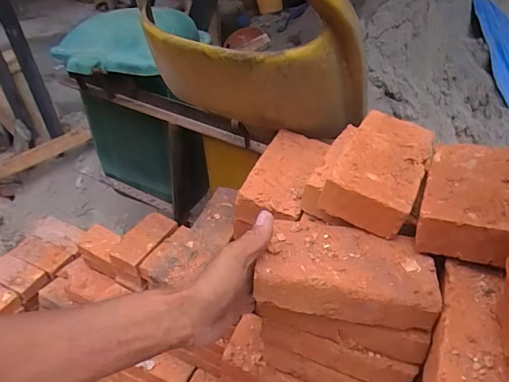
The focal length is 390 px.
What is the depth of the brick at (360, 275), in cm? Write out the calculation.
Endpoints: (254, 267), (442, 300)
True size ≈ 18.0 cm
Size in the image = √((442 − 254)² + (300 − 267)²) = 191 px
Distance from the camera = focal length × true size ÷ size in the image = 390 × 18.0 ÷ 191 = 36.8 cm
